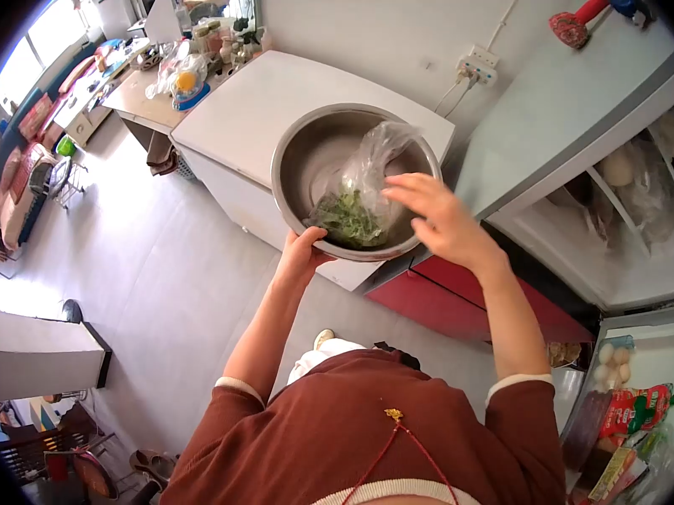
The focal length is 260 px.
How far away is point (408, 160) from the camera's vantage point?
0.565 metres

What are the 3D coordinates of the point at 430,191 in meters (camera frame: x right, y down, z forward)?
(0.112, -0.075, 0.293)

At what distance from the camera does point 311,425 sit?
0.190 m

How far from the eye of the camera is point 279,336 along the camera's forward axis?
15.39 inches

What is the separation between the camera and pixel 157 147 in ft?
3.585

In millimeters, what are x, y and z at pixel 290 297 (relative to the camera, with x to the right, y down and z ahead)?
(-73, 70, 397)

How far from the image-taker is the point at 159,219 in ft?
4.659

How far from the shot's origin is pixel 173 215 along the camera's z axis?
56.15 inches

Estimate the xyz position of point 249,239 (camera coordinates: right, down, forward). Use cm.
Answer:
(-50.2, -7.8, 142.5)

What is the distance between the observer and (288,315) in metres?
0.400

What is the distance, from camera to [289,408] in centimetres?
23.0

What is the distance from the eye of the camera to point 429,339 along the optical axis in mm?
1556
